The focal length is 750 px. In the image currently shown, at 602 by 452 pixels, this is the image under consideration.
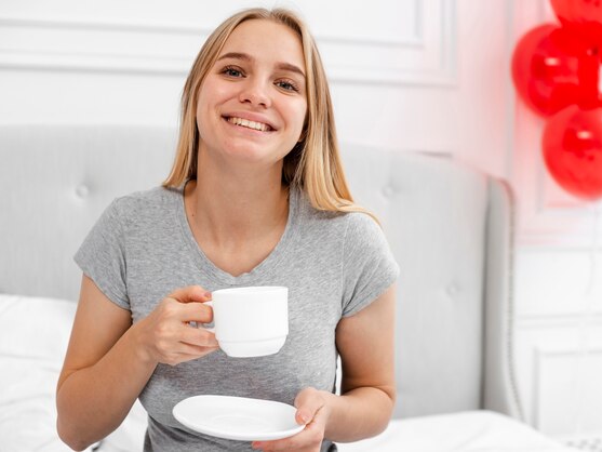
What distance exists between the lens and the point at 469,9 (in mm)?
2048

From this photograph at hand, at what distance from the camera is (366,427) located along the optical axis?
44.7 inches

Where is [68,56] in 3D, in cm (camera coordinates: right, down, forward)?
(-54, -39, 174)

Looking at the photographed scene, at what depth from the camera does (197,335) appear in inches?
35.3

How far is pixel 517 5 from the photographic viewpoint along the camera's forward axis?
209cm

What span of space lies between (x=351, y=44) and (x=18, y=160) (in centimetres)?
87

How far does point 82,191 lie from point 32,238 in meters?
0.15

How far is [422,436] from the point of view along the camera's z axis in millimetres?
1667

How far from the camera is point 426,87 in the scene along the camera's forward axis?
2019 millimetres

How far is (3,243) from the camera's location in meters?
1.64

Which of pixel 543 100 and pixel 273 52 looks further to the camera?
pixel 543 100

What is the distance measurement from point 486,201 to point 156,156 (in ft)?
2.82

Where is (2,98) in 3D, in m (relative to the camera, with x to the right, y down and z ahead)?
(-0.68, -0.29, 1.72)

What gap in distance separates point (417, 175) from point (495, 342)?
48 cm

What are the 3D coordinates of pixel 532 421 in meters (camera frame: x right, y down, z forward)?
(0.69, 0.58, 2.21)

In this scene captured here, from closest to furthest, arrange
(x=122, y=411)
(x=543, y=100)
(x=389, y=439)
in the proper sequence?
(x=122, y=411), (x=389, y=439), (x=543, y=100)

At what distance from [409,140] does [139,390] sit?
46.5 inches

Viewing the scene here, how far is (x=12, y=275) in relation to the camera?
164 cm

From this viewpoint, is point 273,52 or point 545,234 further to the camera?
point 545,234

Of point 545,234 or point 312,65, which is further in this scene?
point 545,234

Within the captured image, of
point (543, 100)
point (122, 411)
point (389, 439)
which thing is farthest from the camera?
point (543, 100)

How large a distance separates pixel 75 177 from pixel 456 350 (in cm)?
103

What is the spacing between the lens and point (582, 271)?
2198mm
